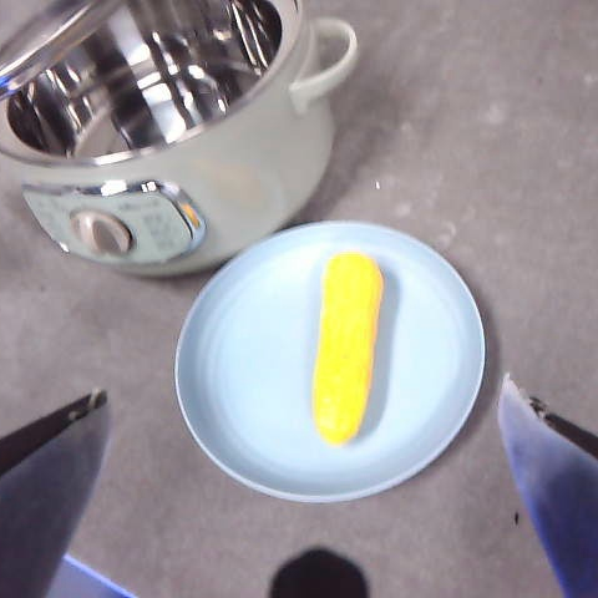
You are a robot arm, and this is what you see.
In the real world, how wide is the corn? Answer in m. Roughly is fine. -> 0.04 metres.
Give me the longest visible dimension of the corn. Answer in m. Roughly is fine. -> 0.13 metres.
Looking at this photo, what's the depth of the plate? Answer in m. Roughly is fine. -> 0.38 metres.
